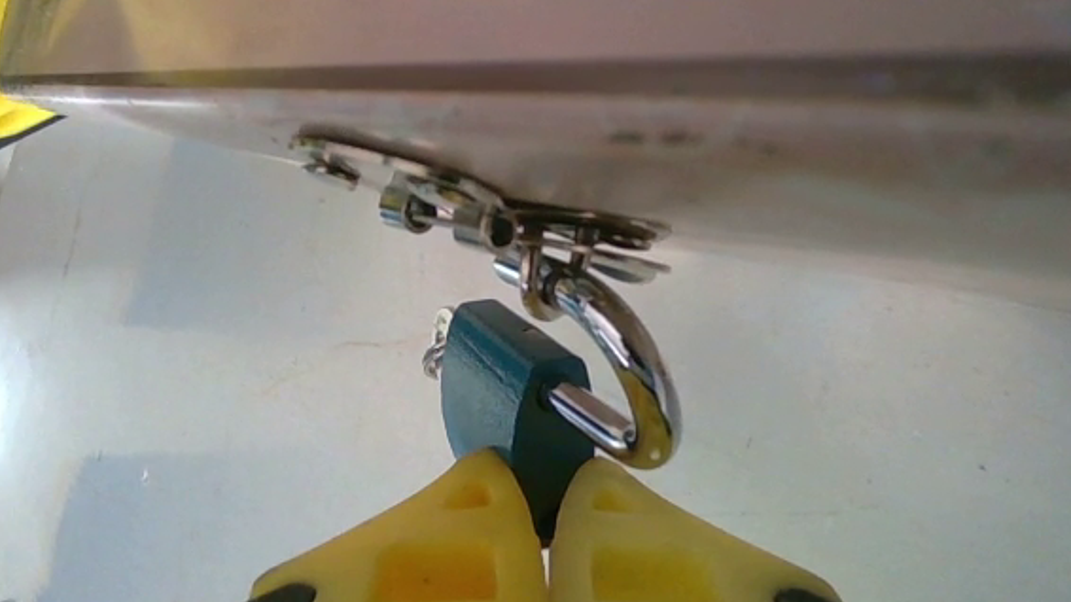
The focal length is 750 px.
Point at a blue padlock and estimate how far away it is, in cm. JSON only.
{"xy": [502, 366], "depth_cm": 8.9}
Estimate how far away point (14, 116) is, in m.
0.16
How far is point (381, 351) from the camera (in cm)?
17.9
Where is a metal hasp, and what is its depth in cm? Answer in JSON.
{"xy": [426, 195], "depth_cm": 5.5}
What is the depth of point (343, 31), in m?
0.05
